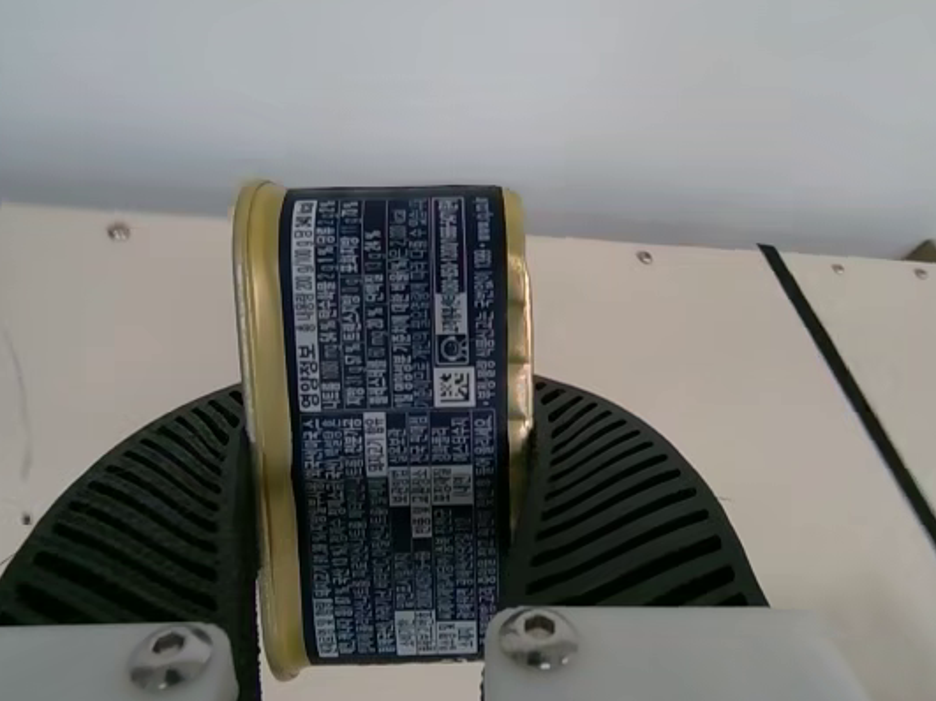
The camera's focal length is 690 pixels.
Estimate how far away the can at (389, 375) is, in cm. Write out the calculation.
Actual span ≈ 8.0 cm
Edges: (374, 188), (412, 661)
Span in the image = √((412 − 374)² + (661 − 188)²) = 475 px
Depth = focal length × actual span / span in the image = 690 × 8.0 / 475 = 11.6 cm
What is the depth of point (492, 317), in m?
0.111
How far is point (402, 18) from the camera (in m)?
0.484
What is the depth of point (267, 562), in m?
0.113
